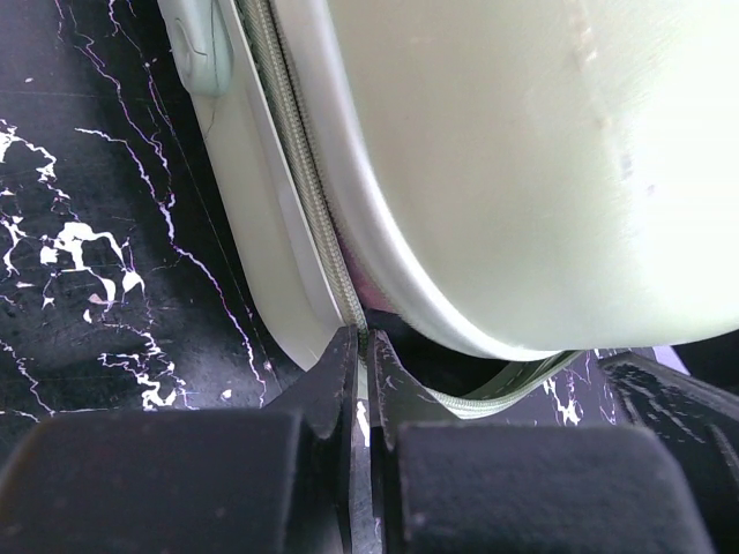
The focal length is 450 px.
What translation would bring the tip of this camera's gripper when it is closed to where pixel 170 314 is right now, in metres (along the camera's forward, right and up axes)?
(0.073, -0.098, 0.003)

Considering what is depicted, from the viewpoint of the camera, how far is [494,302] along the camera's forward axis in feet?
0.422

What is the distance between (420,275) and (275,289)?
65 millimetres

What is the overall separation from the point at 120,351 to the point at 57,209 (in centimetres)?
6.9

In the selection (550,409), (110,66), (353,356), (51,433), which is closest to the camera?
(51,433)

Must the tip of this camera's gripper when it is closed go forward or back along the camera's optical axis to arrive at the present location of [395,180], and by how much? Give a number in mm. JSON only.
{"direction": "back", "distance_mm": 30}

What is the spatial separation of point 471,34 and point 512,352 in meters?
0.094

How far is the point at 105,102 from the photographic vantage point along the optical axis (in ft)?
0.712

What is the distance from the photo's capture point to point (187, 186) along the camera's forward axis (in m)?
0.237

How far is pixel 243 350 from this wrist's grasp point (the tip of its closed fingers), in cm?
11.7

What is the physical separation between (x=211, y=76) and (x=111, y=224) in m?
0.101

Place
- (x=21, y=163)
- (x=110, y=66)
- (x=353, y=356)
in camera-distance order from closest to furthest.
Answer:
(x=353, y=356)
(x=21, y=163)
(x=110, y=66)

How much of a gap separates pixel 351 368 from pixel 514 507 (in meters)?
0.079

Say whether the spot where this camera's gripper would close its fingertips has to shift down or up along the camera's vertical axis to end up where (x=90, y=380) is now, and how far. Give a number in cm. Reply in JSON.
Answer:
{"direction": "down", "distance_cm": 2.4}

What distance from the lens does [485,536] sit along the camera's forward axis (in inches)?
1.37

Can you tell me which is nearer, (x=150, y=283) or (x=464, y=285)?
(x=464, y=285)

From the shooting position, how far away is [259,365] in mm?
248

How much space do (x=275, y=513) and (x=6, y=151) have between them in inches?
8.89

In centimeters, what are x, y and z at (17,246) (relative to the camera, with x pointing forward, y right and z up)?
(18.8, -14.9, 1.5)

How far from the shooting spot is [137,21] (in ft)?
0.763

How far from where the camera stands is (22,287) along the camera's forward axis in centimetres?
18.6

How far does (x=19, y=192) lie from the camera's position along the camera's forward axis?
19.1 cm

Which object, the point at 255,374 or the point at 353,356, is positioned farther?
the point at 255,374

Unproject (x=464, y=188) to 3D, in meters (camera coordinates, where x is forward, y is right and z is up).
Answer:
(0.115, 0.024, 0.024)

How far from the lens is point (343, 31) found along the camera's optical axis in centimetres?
11.4

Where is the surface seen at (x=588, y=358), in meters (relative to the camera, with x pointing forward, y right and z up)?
(0.485, 0.235, -0.084)
